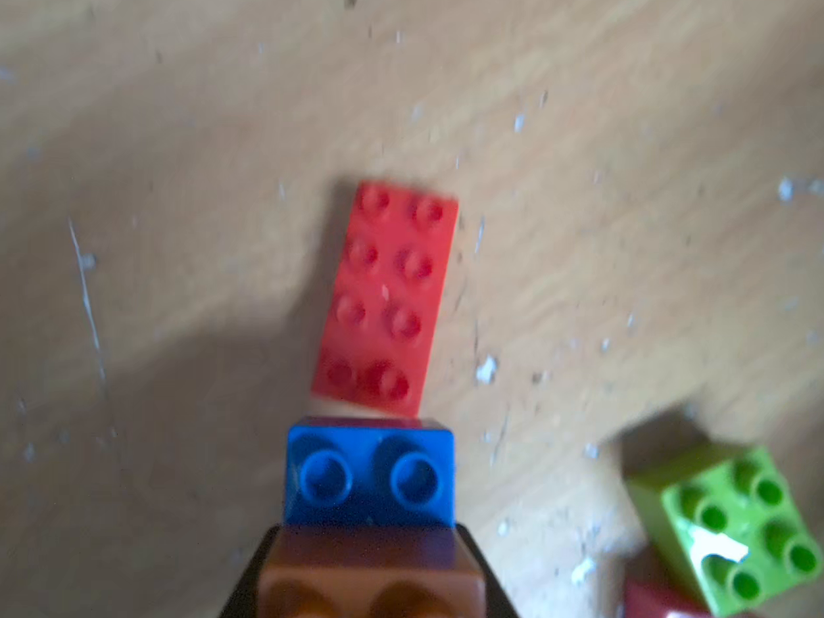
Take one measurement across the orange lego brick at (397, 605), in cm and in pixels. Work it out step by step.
True size ≈ 3.3 cm
Opposite edges: (258, 605), (485, 605)
Size in the image = 485 − 258 = 227 px
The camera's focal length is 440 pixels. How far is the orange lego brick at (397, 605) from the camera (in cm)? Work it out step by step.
Distance = focal length × true size ÷ size in the image = 440 × 3.3 ÷ 227 = 6.4 cm
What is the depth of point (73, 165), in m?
0.157
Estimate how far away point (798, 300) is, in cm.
14.4
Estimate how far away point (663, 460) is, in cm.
13.7
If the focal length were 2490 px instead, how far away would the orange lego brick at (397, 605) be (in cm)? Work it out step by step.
Distance = focal length × true size ÷ size in the image = 2490 × 3.3 ÷ 227 = 36.2 cm
